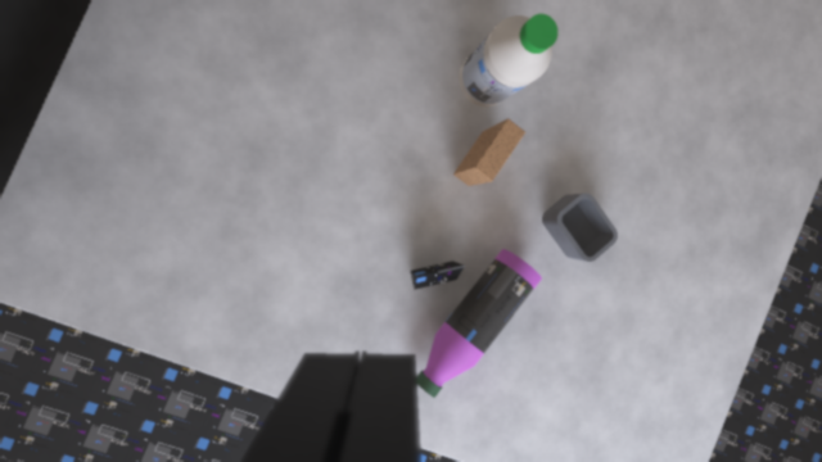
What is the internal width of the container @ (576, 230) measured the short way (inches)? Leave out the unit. 1.7
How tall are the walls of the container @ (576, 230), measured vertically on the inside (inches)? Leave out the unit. 1.3
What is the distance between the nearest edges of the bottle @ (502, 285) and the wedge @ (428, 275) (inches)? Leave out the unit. 0.8
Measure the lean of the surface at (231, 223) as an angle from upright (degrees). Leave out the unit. 90
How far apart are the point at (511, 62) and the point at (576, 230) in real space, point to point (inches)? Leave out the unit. 9.2
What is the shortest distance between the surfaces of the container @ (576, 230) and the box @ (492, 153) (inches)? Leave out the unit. 3.8
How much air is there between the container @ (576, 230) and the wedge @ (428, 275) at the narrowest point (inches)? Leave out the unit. 4.7
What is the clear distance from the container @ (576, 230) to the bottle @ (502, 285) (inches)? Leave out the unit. 2.1
